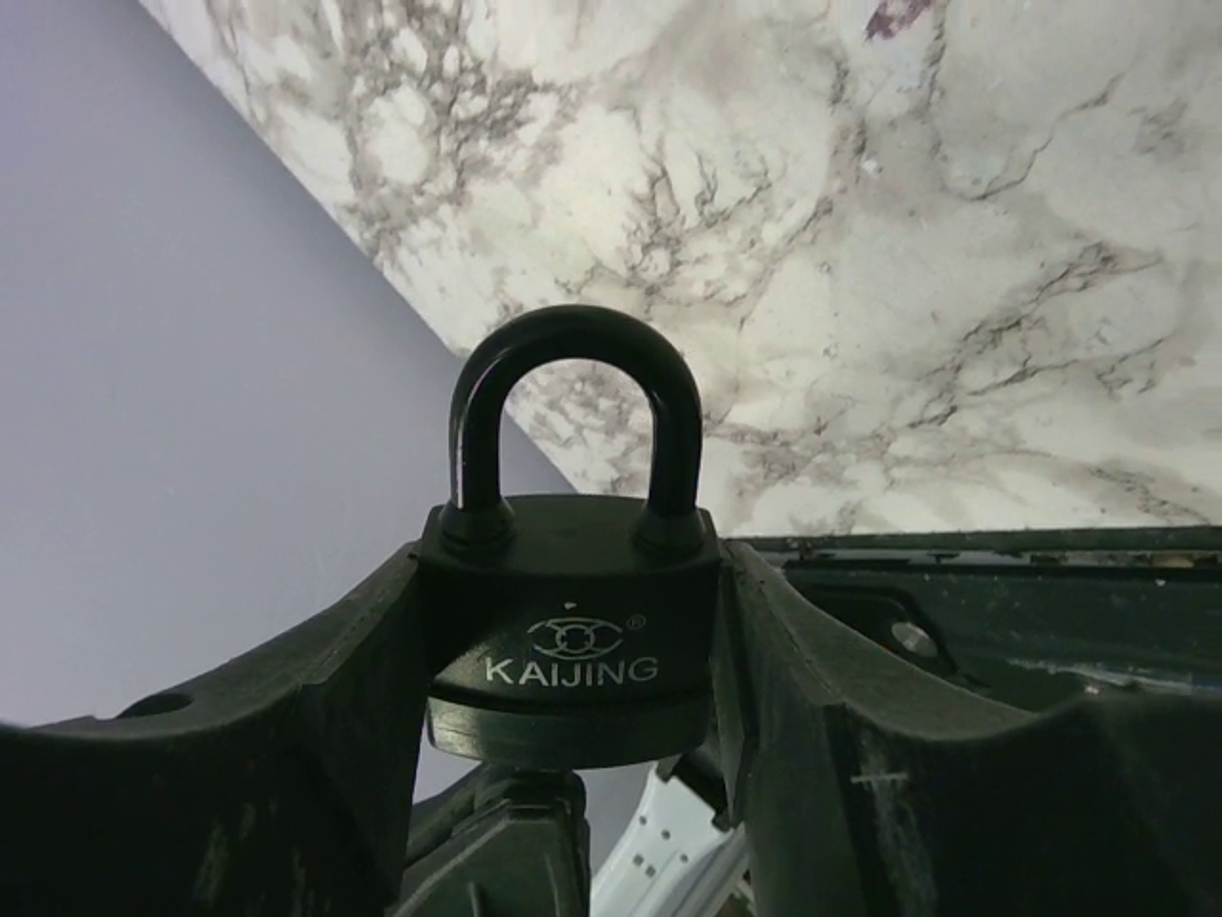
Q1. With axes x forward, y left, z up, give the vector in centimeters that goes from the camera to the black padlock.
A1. (12.8, 0.8, -2.4)

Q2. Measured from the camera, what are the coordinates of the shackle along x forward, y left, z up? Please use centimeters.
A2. (11.8, 0.9, 2.1)

